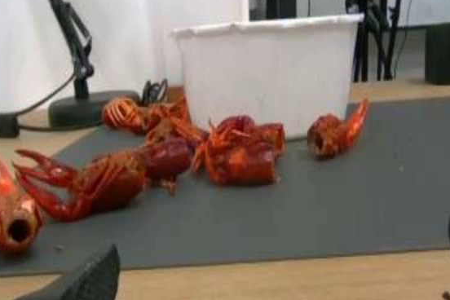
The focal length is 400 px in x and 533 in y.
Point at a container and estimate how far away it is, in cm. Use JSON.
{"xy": [282, 71], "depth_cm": 38.2}
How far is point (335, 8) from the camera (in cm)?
245.3
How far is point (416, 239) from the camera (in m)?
0.215
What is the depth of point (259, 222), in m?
0.250
